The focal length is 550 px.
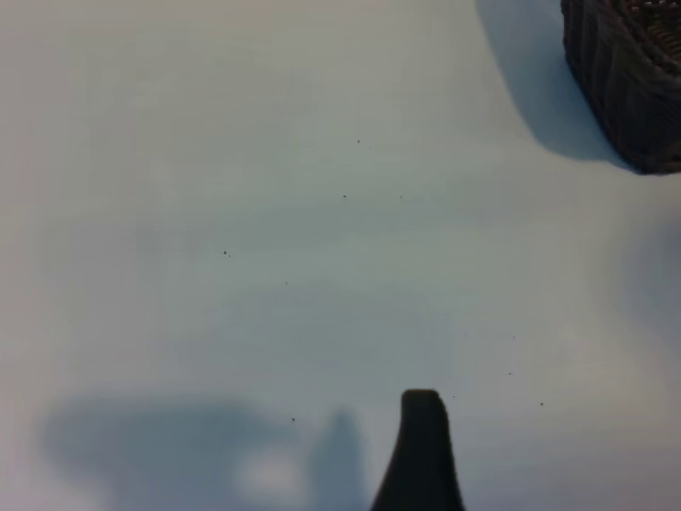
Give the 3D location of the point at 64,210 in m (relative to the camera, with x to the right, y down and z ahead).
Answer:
(-0.160, -0.018, 0.313)

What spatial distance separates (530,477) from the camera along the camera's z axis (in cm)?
25.3

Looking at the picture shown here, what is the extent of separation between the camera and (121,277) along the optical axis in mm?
294

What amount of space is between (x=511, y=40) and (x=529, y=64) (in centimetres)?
2.6

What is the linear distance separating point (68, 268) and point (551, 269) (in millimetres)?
262

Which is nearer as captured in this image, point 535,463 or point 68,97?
point 535,463

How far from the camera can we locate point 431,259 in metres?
0.306

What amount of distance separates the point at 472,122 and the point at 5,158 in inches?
11.27

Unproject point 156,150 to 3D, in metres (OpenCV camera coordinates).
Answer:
(-0.116, -0.055, 0.335)

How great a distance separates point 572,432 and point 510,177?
0.149m

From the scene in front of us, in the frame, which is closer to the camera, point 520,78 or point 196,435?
point 196,435

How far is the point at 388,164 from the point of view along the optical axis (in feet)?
1.104

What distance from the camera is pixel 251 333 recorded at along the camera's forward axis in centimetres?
28.1

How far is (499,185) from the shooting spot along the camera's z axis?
332 millimetres

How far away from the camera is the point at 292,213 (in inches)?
12.48

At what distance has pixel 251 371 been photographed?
0.892 ft

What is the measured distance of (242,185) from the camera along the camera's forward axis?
32.5 cm

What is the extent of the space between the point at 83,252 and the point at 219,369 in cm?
10.3

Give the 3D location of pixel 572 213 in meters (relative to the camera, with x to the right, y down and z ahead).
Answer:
(0.133, -0.016, 0.325)

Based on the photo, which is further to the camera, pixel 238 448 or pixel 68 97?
pixel 68 97

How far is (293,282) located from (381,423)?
8.6 cm
